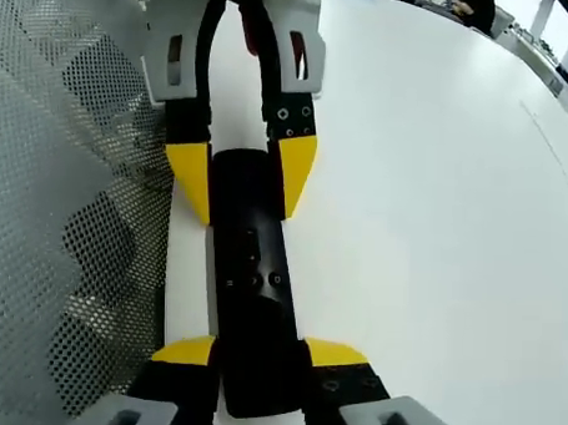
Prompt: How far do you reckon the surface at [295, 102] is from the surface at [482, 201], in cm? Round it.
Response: 19 cm

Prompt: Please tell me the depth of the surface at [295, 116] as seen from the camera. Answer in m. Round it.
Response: 0.13 m

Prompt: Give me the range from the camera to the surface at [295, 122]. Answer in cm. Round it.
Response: 13 cm

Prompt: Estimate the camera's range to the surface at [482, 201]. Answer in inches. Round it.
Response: 7 in

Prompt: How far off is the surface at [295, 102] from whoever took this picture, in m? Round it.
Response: 0.12 m

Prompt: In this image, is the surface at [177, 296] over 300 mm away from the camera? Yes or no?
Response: no

